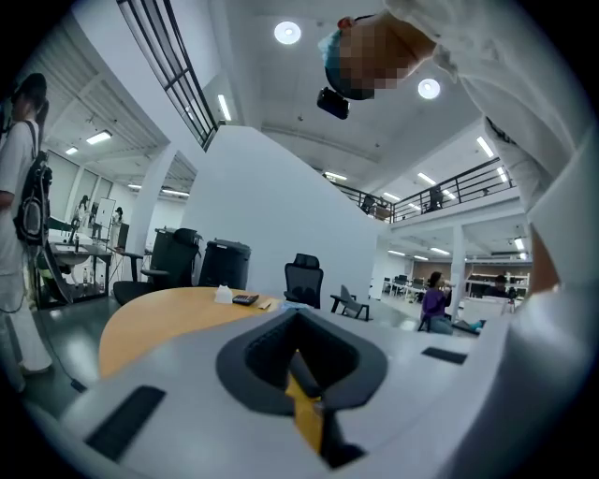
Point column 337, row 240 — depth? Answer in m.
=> 2.64 m
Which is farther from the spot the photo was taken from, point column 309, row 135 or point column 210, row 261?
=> Point column 309, row 135
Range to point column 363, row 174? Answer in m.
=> 6.44 m
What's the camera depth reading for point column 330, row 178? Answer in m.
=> 7.38 m
